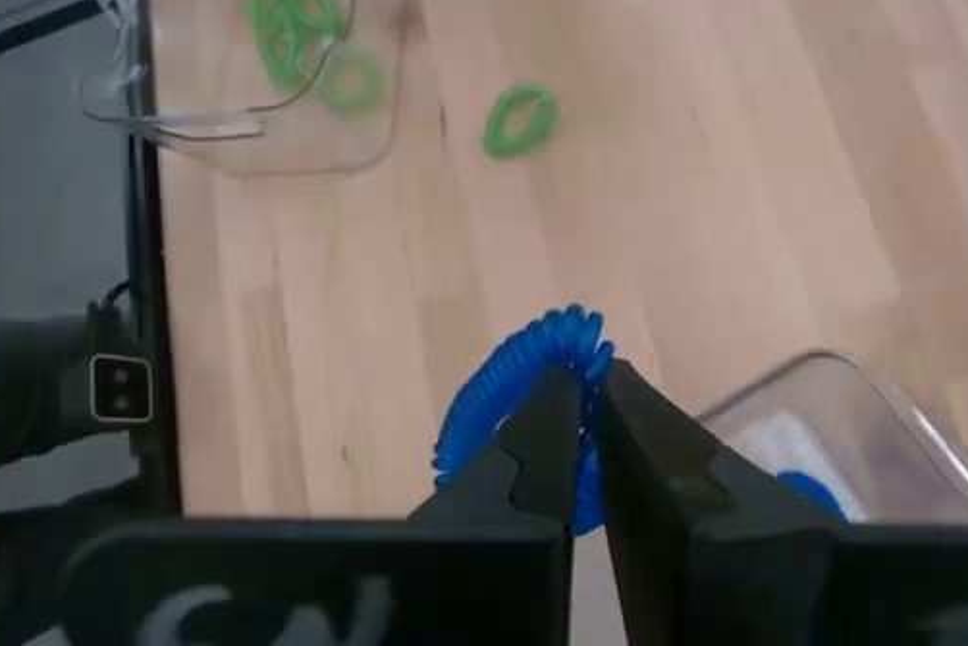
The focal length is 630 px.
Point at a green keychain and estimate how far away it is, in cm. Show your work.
Location: (506, 145)
Edges: (503, 157), (537, 88)
Size in pixels = √((537 - 503)² + (157 - 88)²) = 77 px
True size ≈ 5.3 cm
Depth = focal length × true size / size in pixels = 630 × 5.3 / 77 = 43.4 cm
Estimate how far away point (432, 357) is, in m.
0.399
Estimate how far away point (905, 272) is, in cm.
34.6
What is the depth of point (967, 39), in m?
0.366
